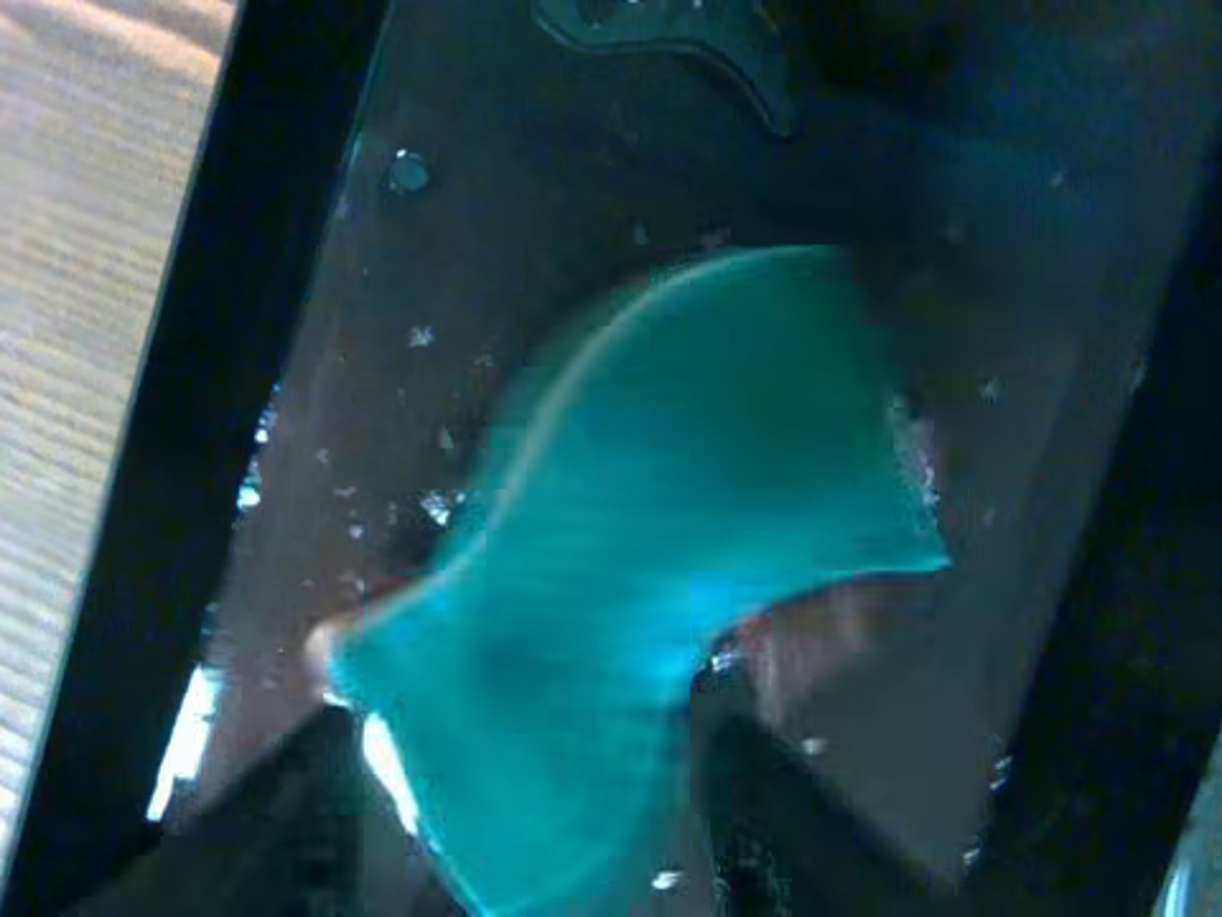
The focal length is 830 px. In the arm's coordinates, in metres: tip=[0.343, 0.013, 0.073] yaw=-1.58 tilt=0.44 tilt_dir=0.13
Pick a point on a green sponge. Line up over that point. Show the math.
Green sponge: at (693, 487)
Where the gripper would land: (552, 612)
Gap right in the picture ≈ 0.022 m
Gap up in the picture ≈ 0.030 m
Picture right, in the arm's axes = (cos(yaw), sin(yaw)) = (cos(-1.58), sin(-1.58)) = (-0.009, -1.000)
Picture up, in the arm's axes = (-sin(yaw), cos(yaw)) = (1.000, -0.009)
Move = gap right × picture right + gap up × picture up = 0.022 × (-0.009, -1.000) + 0.030 × (1.000, -0.009) = (0.030, -0.022) m
Target = tip + move = (0.343, 0.013) + (0.030, -0.022) = (0.373, -0.009) m
Distance to move = √(0.030² + (-0.022)²) = 0.037 m
Already lined up (within 0.02 m)? 0.037 ≥ 0.02, so no
